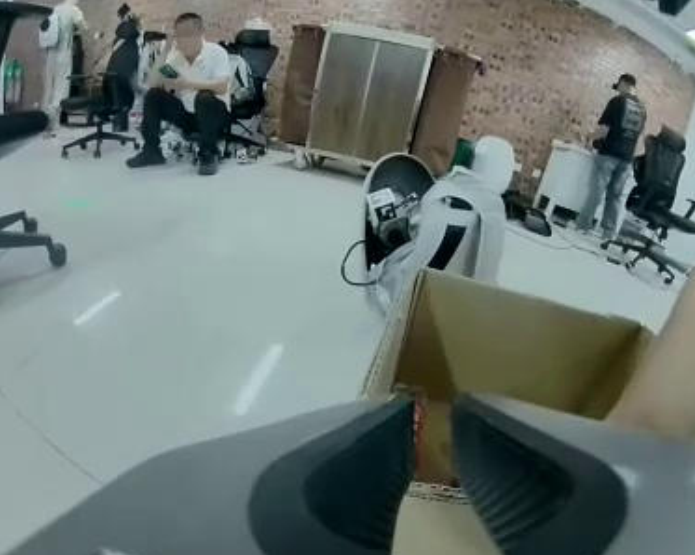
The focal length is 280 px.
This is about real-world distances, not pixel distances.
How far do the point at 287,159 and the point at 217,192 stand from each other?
115.5 centimetres

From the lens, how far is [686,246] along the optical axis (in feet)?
5.533

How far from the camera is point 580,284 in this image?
1117 mm

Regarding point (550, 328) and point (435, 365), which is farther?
point (435, 365)

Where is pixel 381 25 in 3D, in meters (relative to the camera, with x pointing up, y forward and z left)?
(2.683, 2.383, -0.163)

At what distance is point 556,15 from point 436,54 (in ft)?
6.751

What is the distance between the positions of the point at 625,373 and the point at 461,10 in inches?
138.25

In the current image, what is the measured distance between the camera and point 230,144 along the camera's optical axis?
255.1 centimetres

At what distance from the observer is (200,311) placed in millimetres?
748

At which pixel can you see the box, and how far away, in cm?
[518,347], 39.7 cm

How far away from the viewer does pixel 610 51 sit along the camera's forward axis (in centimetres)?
164.0

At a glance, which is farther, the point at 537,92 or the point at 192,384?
the point at 537,92

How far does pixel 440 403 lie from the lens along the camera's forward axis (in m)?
0.510

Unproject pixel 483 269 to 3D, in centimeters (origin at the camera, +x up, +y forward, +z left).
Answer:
(1.8, 61.7, -32.2)

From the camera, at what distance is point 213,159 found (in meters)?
1.822

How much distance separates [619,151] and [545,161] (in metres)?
0.905

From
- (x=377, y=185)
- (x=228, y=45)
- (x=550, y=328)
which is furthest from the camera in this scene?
(x=228, y=45)

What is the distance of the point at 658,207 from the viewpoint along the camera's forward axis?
1226mm
